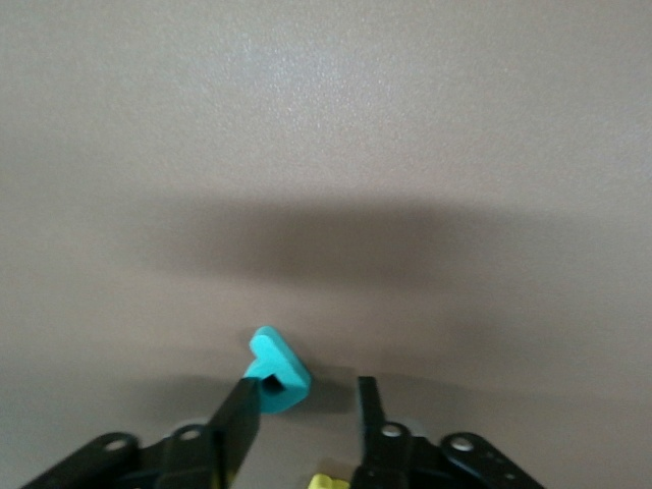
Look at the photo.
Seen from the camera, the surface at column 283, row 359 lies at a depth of 148 mm.
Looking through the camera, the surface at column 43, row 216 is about 146 mm away.
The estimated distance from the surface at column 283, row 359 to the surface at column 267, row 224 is 51 mm.
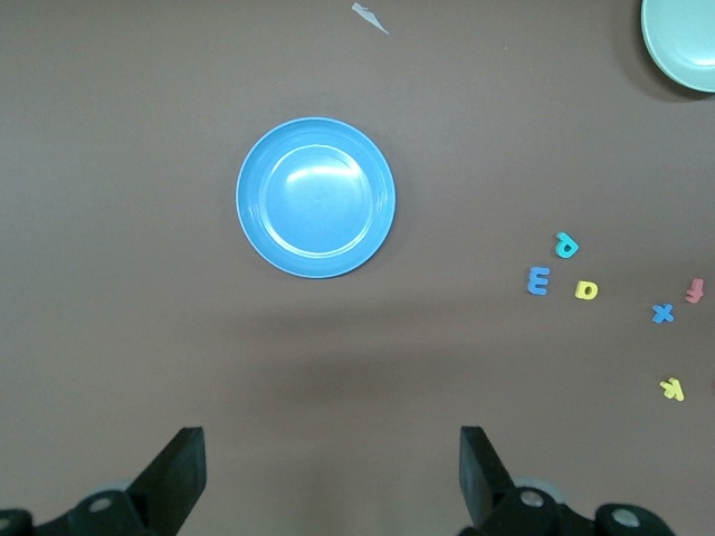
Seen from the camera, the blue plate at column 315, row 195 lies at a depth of 552 mm.
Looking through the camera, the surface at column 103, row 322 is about 580 mm away.
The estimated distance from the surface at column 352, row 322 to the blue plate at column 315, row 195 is 173 mm.
